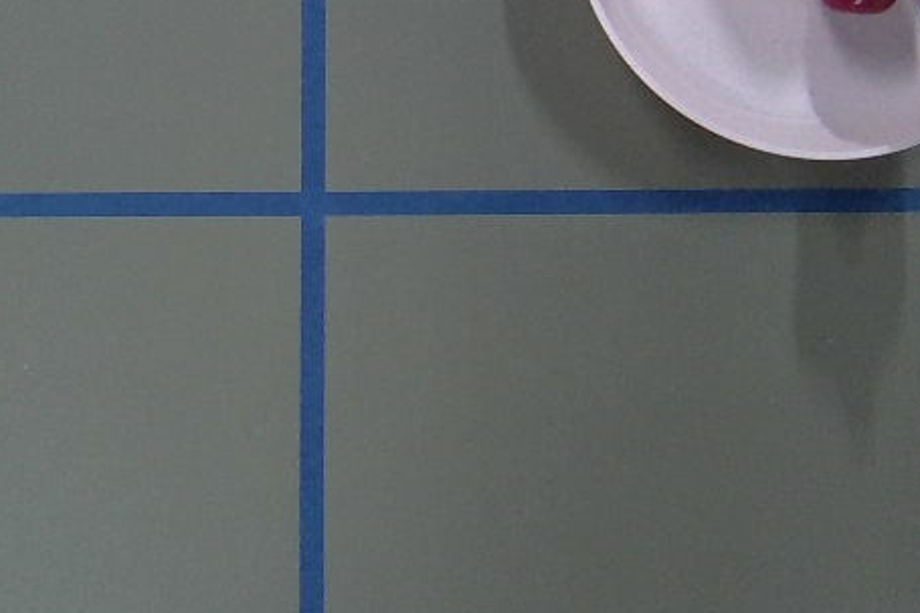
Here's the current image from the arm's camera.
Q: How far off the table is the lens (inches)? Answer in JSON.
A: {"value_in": 15.4}
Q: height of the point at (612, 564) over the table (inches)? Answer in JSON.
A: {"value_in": 0.0}
